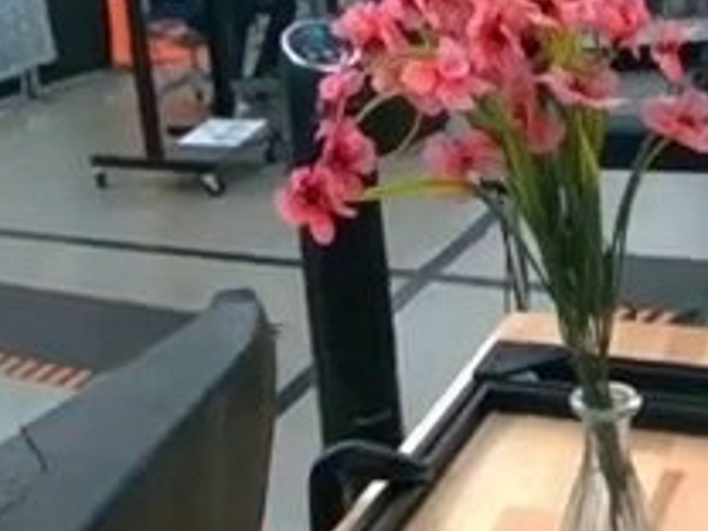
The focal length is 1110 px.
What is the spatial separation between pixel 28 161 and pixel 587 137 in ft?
16.41

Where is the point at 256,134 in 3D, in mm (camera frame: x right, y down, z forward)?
(-410, -571, 4765)

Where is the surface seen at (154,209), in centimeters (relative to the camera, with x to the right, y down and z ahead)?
(-77.0, -22.8, 437.5)

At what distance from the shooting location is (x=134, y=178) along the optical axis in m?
4.81

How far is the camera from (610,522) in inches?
22.15

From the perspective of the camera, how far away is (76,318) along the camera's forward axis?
3438 mm

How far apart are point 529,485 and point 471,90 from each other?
1.273 feet

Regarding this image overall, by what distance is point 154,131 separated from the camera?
4.71m

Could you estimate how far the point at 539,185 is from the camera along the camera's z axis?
477 millimetres

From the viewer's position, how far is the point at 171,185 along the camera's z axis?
4656 millimetres

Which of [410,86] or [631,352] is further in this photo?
[631,352]

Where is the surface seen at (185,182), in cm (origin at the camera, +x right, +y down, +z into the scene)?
(-70.1, -35.9, 469.9)

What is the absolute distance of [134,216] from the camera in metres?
4.30

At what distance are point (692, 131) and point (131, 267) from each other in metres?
3.46

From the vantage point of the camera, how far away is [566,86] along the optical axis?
418 millimetres

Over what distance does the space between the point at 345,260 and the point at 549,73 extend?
1.34m

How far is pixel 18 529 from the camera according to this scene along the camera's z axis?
65 millimetres

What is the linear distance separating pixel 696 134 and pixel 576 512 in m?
0.22

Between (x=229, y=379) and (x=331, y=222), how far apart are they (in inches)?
15.37
